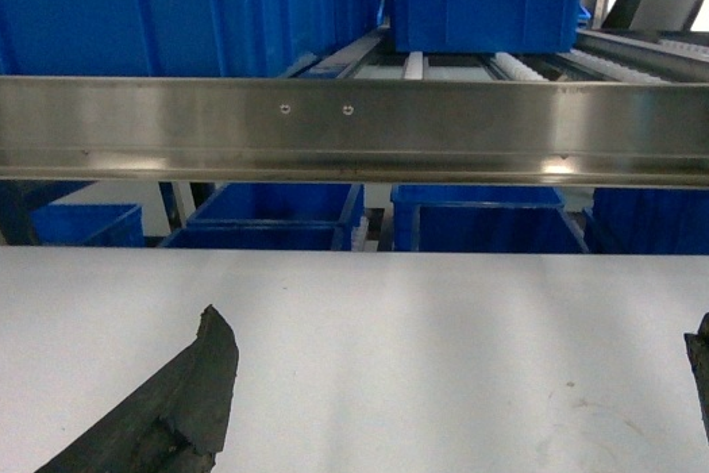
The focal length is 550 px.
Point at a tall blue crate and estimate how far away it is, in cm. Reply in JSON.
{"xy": [438, 219], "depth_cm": 125.3}
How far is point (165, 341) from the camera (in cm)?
46.8
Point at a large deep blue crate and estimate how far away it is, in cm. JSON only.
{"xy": [509, 0], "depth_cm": 92.5}
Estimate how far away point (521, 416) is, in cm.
40.4
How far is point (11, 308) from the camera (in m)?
0.50
